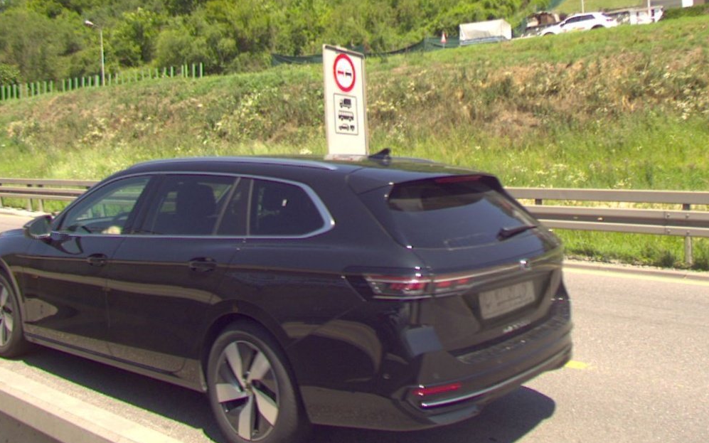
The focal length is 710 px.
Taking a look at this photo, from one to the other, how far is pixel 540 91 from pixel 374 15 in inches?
1330

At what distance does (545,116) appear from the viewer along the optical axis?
91.9ft

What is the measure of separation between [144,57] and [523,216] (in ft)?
238

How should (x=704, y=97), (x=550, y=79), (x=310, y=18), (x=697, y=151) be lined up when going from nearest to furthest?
(x=697, y=151), (x=704, y=97), (x=550, y=79), (x=310, y=18)

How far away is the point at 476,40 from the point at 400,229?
37236 mm

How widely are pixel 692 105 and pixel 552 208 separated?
25.2 metres

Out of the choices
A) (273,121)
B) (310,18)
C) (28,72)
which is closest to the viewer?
(273,121)

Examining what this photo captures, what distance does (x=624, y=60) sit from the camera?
2915 centimetres

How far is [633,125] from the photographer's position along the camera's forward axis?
24.7 m

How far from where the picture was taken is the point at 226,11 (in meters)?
59.2

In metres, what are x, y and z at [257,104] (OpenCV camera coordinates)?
(-4.93, -5.77, 35.58)

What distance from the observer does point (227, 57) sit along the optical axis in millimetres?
58952

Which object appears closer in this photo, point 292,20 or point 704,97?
point 704,97

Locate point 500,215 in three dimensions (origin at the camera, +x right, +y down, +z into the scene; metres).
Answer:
(0.57, -0.03, 2.78)

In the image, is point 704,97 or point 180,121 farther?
point 180,121

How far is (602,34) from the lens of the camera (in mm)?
33139

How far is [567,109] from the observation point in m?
27.8

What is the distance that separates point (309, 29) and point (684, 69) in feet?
133

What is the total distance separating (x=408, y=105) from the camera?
102ft

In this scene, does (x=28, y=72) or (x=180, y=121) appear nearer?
(x=180, y=121)

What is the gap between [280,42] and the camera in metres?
61.8

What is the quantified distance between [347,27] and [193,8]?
22897 millimetres

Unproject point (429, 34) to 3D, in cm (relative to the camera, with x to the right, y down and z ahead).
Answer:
(630, -1511, 5798)
